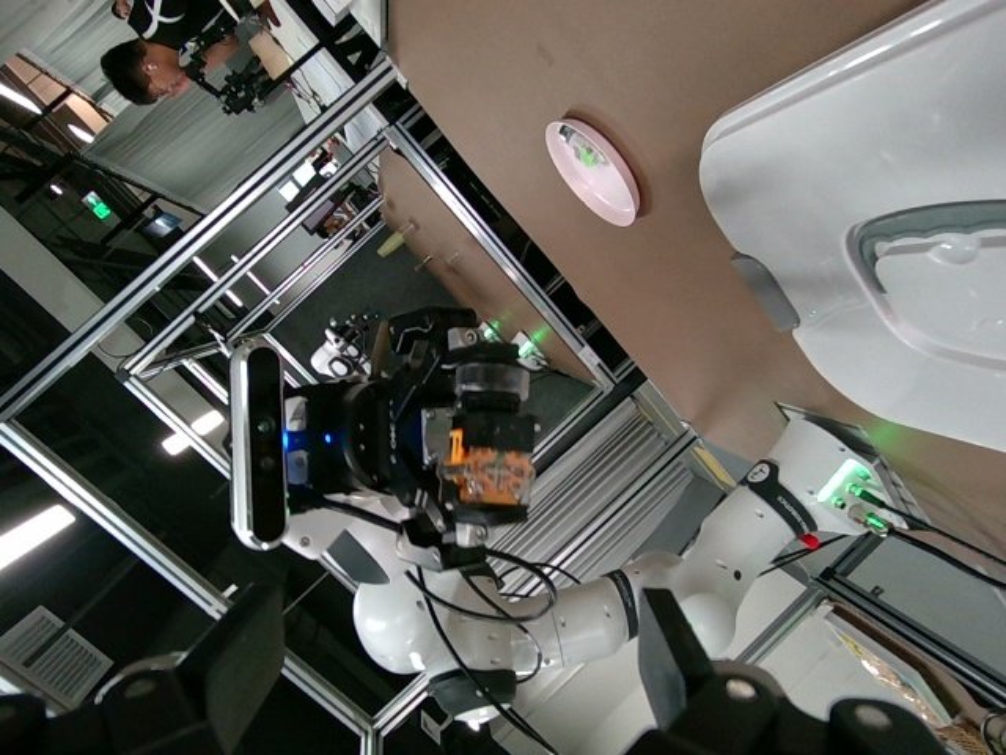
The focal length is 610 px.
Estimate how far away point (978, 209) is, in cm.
24.3
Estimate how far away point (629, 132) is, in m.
0.742
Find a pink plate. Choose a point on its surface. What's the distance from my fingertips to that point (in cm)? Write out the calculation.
Where the fingertips would meet: at (467, 602), depth ≈ 16.4 cm
Pink plate: at (591, 165), depth ≈ 86.3 cm
Ahead = object depth - fingertip depth = 86.3 - 16.4 = 69.9 cm
Right of the fingertips ≈ 13.1 cm
Down from the fingertips ≈ -36.5 cm
Distance = √(ahead² + right² + down²) = √(69.9² + 13.1² + (-36.5)²) = 79.9 cm
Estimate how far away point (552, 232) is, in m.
1.315
